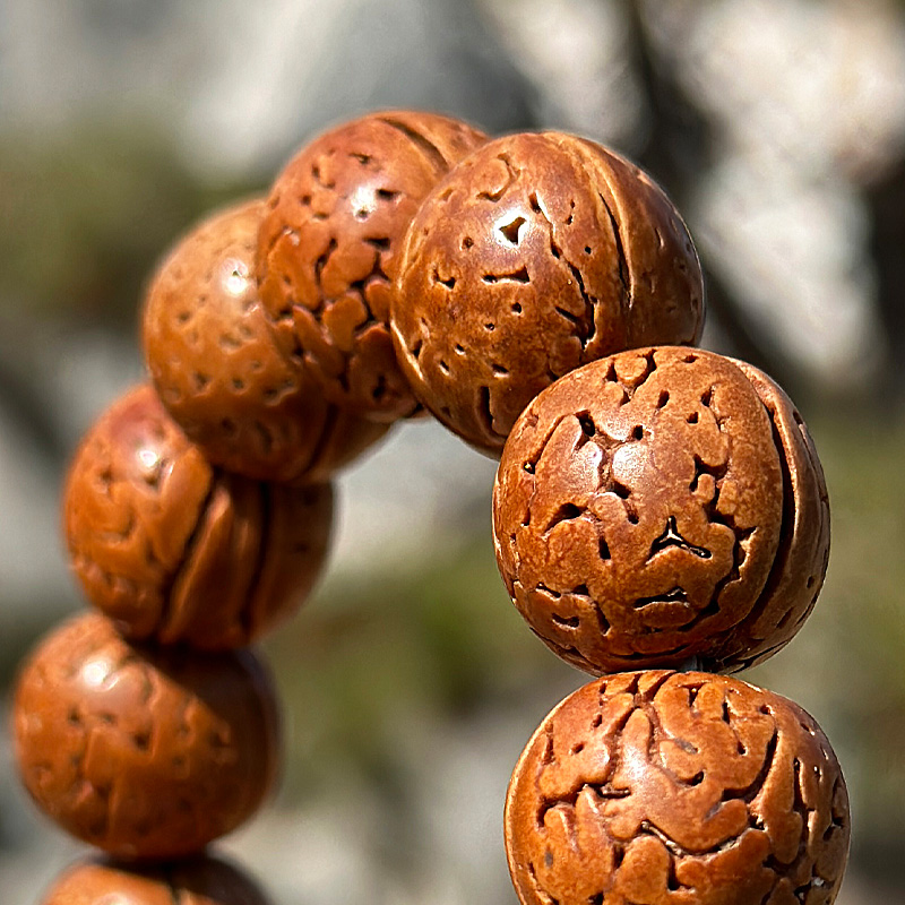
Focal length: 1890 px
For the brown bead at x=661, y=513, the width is 20mm.
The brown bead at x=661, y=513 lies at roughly 111mm from the camera.
